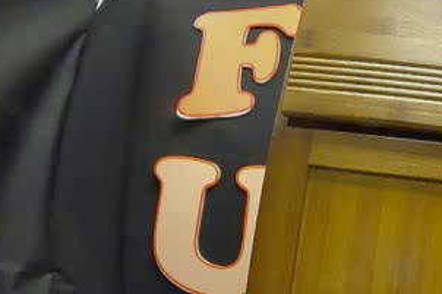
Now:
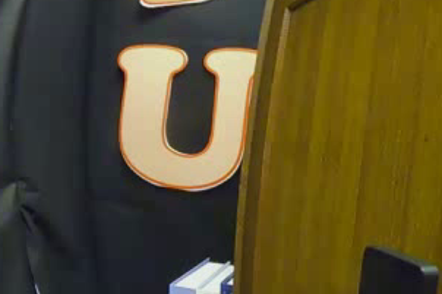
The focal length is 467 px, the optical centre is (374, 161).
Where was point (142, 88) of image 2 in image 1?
[177, 198]
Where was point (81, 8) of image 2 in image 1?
[120, 112]
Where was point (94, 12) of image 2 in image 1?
[132, 117]
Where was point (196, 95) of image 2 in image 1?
[228, 210]
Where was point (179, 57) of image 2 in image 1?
[212, 171]
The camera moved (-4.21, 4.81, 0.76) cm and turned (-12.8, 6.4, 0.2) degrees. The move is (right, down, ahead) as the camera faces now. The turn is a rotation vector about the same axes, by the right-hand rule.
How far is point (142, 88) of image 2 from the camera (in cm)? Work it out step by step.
In image 1: (177, 198)
Lens distortion: too large to triangulate
Estimated depth ≈ 82.1 cm
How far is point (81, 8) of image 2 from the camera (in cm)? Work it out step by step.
In image 1: (120, 112)
Lens distortion: too large to triangulate
Estimated depth ≈ 81.1 cm
